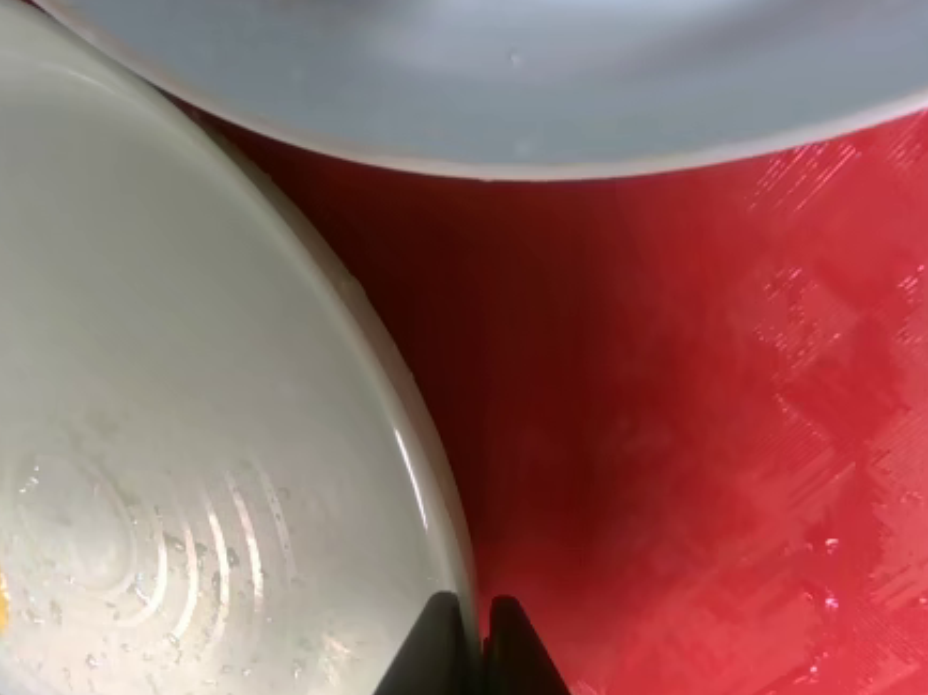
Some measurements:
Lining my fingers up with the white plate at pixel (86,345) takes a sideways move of seven centimetres left.
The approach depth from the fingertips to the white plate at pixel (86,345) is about four centimetres.
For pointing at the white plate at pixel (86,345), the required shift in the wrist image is up.
